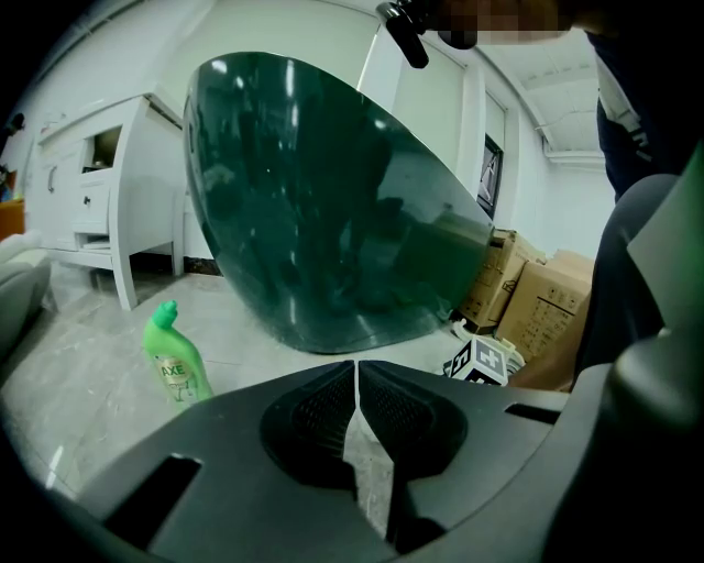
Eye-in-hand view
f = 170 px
* **pixel (205, 278) depth (from camera) (millimeters):** 703
* **pixel (497, 359) distance from lens (millimeters):** 181
* **pixel (232, 348) to pixel (353, 344) straight line (millimeters):** 342
* **distance camera to pixel (286, 345) (millimeters):** 452
* **depth of pixel (206, 276) (millimeters):** 723
* **pixel (211, 311) depth value (millimeters):** 494
* **distance camera to pixel (232, 348) (millimeters):** 381
